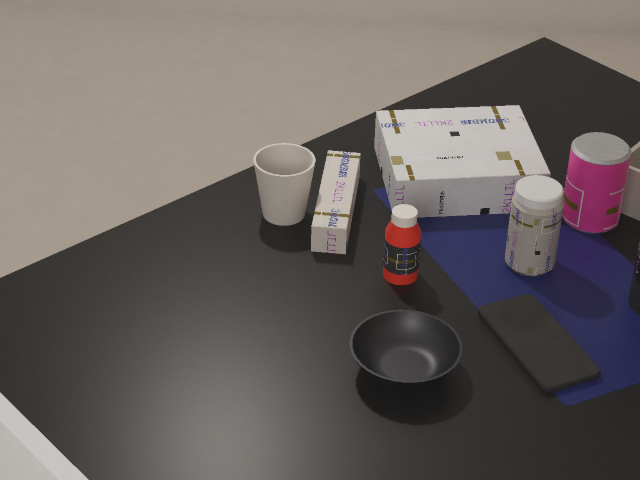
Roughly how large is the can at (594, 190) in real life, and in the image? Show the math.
Actual span ≈ 12.5 cm
Opposite edges: (587, 232), (604, 133)
Apparent span = sqrt((604 - 587)^2 + (232 - 133)^2) = 100 px
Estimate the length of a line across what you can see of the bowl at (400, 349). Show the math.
Actual span ≈ 12.2 cm
Opposite edges: (350, 349), (461, 349)
Apparent span = 461 - 350 = 111 px
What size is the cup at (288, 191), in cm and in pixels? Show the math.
Actual span ≈ 10.4 cm
Opposite edges: (281, 143), (294, 223)
Apparent span = sqrt((294 - 281)^2 + (223 - 143)^2) = 81 px
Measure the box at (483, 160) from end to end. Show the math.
Actual span ≈ 21.5 cm
Opposite edges: (379, 165), (543, 158)
Apparent span = sqrt((543 - 379)^2 + (165 - 158)^2) = 164 px
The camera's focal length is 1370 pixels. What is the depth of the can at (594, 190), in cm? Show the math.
Depth = focal length * actual span / apparent span = 1370 * 12.5 / 100 = 171.2 cm
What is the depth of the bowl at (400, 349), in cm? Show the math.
Depth = focal length * actual span / apparent span = 1370 * 12.2 / 111 = 150.6 cm
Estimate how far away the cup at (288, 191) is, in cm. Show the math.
Depth = focal length * actual span / apparent span = 1370 * 10.4 / 81 = 175.9 cm
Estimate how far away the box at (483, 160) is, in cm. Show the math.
Depth = focal length * actual span / apparent span = 1370 * 21.5 / 164 = 179.6 cm
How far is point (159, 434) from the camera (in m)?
1.423
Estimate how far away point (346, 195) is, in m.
1.722
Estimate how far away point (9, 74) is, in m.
3.771
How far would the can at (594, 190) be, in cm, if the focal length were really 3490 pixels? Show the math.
Depth = focal length * actual span / apparent span = 3490 * 12.5 / 100 = 436.2 cm
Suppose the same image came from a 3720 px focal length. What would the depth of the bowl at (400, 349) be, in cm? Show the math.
Depth = focal length * actual span / apparent span = 3720 * 12.2 / 111 = 408.9 cm
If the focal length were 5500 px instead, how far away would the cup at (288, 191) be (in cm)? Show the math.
Depth = focal length * actual span / apparent span = 5500 * 10.4 / 81 = 706.2 cm
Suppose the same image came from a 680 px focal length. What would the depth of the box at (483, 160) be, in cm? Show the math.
Depth = focal length * actual span / apparent span = 680 * 21.5 / 164 = 89.1 cm
